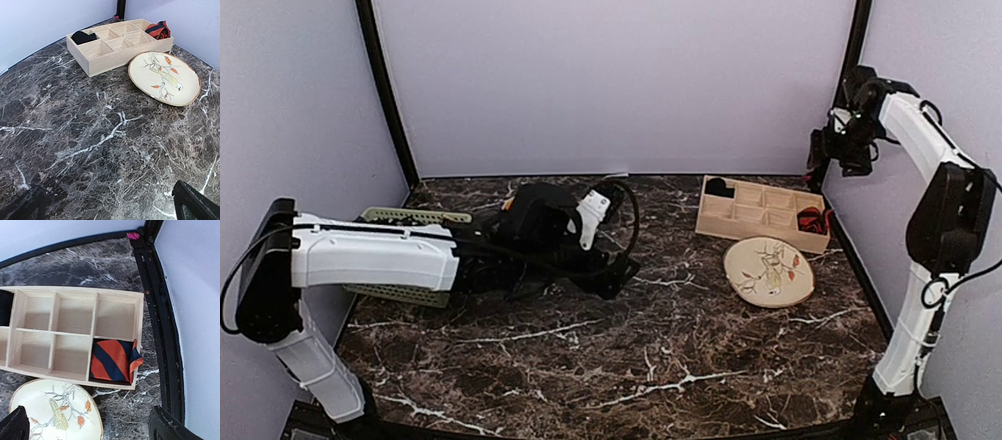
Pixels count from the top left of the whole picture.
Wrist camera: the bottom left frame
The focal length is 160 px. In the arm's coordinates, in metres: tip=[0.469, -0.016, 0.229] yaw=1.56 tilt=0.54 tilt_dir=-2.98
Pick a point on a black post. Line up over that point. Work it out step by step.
Black post: at (164, 315)
Where the gripper would land: (98, 377)
Gap right in the image ≈ 0.136 m
Gap up in the image ≈ 0.110 m
Image right, in the arm's axes = (cos(yaw), sin(yaw)) = (cos(1.56), sin(1.56)) = (0.011, 1.000)
Image up, in the arm's axes = (-sin(yaw), cos(yaw)) = (-1.000, 0.011)
Move = gap right × image right + gap up × image up = 0.136 × (0.011, 1.000) + 0.110 × (-1.000, 0.011) = (-0.109, 0.137) m
Target = tip + move = (0.469, -0.016) + (-0.109, 0.137) = (0.360, 0.121) m
Length of the move = √((-0.109)² + 0.137²) = 0.175 m
Lined up before the move (within 0.02 m)? 0.175 ≥ 0.02, so no
